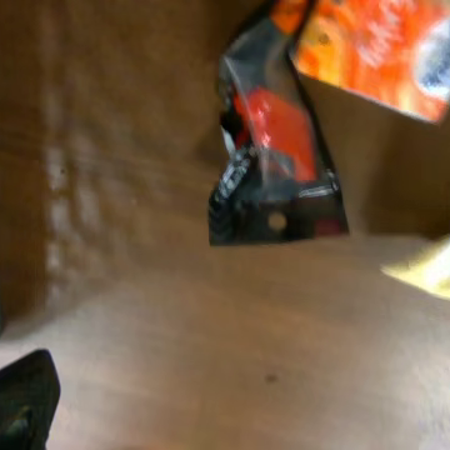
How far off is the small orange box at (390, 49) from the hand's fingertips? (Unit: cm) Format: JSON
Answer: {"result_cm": 16}
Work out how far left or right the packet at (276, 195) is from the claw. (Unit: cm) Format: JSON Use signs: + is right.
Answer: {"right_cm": 1}
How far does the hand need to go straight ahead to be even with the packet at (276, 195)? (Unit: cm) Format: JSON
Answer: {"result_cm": 13}
